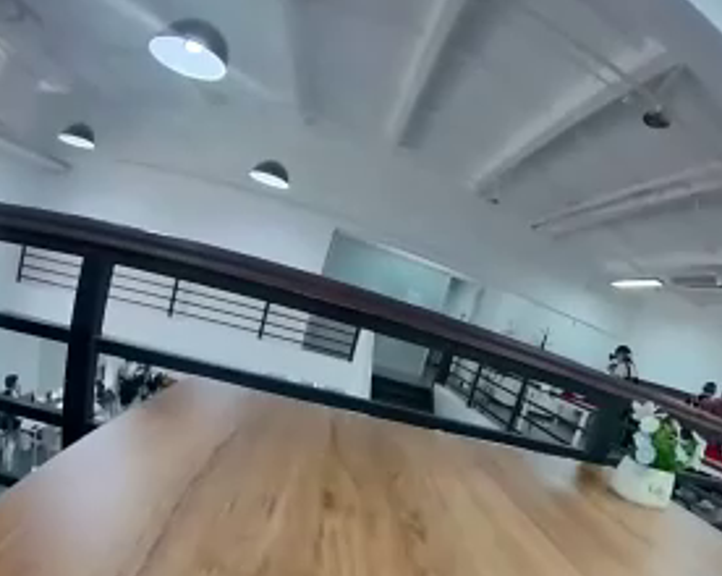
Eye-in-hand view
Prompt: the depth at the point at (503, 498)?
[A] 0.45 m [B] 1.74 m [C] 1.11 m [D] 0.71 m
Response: [A]

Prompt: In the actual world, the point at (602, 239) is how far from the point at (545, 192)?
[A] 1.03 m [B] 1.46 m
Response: [A]

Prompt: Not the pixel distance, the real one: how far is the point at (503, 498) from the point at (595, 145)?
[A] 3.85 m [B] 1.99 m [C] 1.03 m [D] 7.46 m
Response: [A]

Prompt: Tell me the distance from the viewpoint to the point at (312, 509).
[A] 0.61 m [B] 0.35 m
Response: [B]

